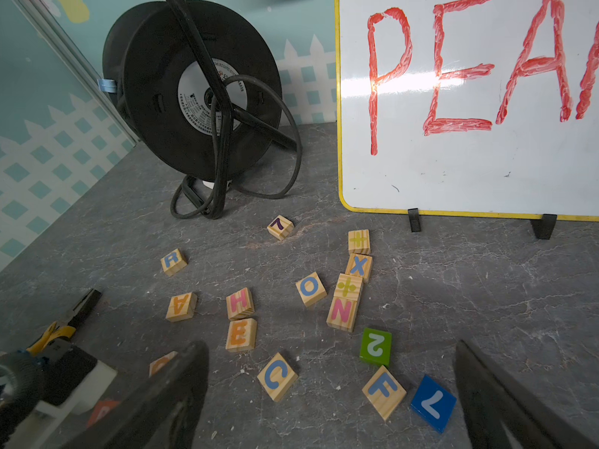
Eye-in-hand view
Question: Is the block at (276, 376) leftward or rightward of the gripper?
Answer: left

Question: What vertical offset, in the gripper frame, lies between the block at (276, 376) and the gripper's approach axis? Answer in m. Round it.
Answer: 0.17 meters down

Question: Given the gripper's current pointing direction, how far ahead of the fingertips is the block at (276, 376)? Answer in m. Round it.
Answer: approximately 0.10 meters

